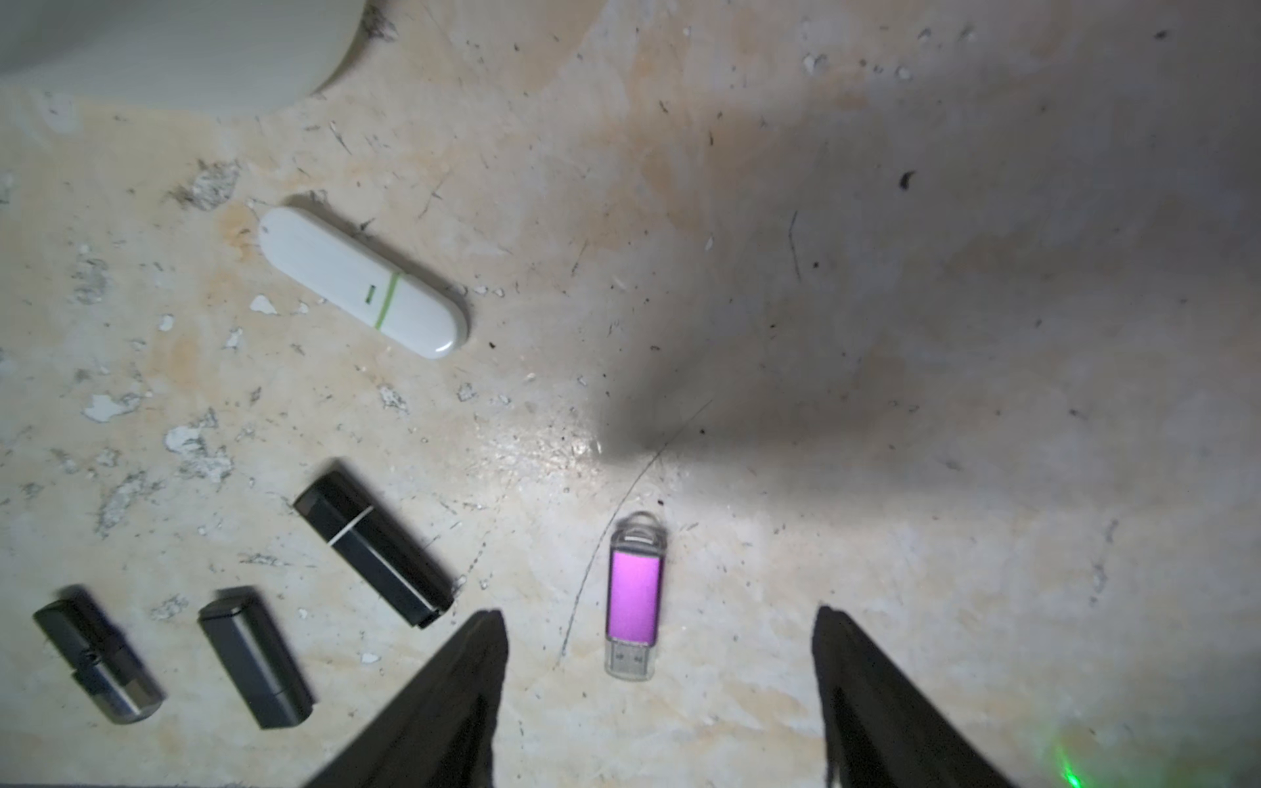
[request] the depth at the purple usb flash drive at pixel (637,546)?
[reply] Approximately 0.134 m.
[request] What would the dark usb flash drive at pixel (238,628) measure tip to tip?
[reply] Approximately 0.054 m.
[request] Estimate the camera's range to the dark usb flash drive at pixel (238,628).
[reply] Approximately 0.158 m.
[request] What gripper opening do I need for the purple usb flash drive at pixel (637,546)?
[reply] Approximately 0.016 m.
